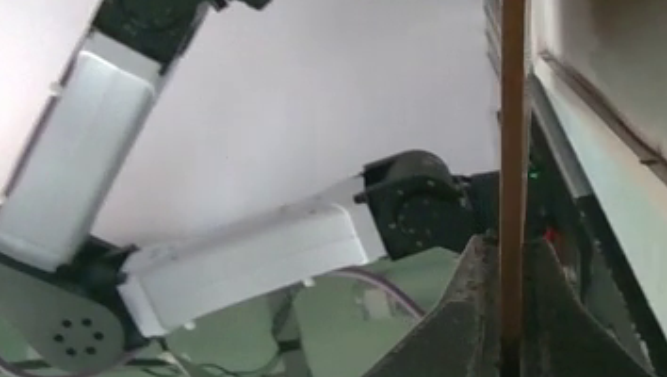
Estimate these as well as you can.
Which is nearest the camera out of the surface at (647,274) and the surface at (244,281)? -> I'd say the surface at (647,274).
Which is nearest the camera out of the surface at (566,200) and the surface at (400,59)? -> I'd say the surface at (566,200).
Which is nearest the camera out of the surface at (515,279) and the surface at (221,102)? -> I'd say the surface at (515,279).
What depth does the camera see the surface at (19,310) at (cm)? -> 64.7 cm.
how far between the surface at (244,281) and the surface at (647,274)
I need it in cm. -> I'd say 32.9 cm.
